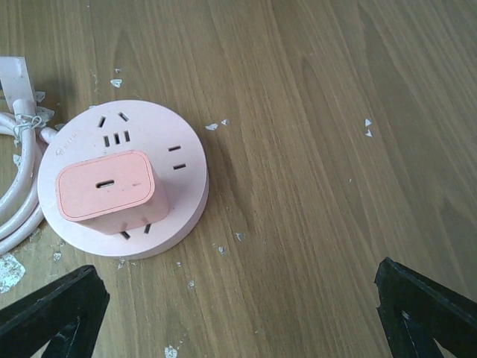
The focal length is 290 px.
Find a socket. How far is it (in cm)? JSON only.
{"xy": [118, 127], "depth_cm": 18.5}
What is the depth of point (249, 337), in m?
0.179
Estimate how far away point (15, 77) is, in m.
0.185
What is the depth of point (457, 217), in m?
0.213
